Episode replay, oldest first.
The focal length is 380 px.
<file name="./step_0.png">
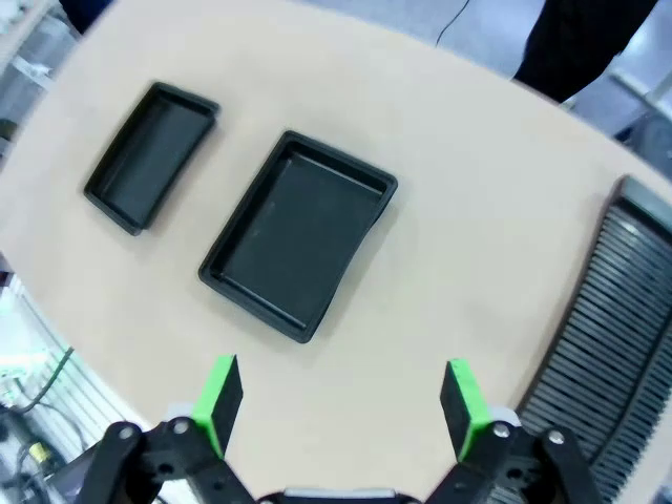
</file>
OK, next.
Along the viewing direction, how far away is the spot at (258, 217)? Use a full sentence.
The spot at (258, 217) has a depth from the camera of 0.409 m.
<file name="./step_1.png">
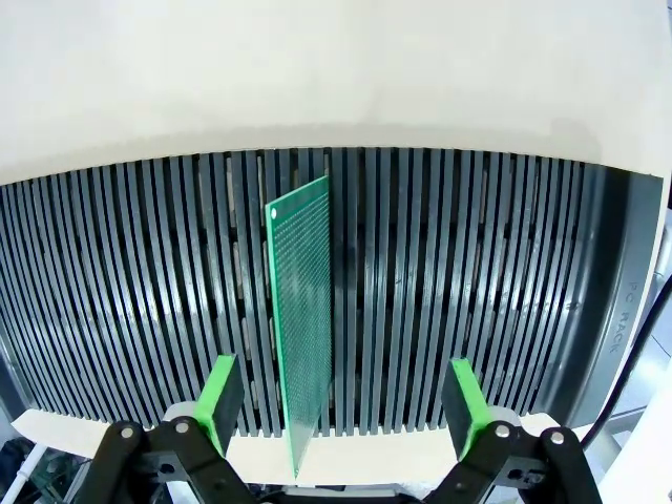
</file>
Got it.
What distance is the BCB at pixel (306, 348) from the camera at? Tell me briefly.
The BCB at pixel (306, 348) sits 0.160 m from the camera.
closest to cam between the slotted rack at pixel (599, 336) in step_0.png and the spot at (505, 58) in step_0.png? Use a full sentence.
Comparing how far the slotted rack at pixel (599, 336) in step_0.png and the spot at (505, 58) in step_0.png are from the camera, the nearer is the slotted rack at pixel (599, 336) in step_0.png.
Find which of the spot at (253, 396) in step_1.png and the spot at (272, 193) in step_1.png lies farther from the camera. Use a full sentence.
Looking at the spot at (253, 396) in step_1.png and the spot at (272, 193) in step_1.png, the one further back is the spot at (253, 396) in step_1.png.
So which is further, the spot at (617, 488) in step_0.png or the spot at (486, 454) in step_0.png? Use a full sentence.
Comparing the spot at (617, 488) in step_0.png with the spot at (486, 454) in step_0.png, the object at greater depth is the spot at (617, 488) in step_0.png.
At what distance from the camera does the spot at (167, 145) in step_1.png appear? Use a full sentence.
The estimated depth of the spot at (167, 145) in step_1.png from the camera is 0.185 m.
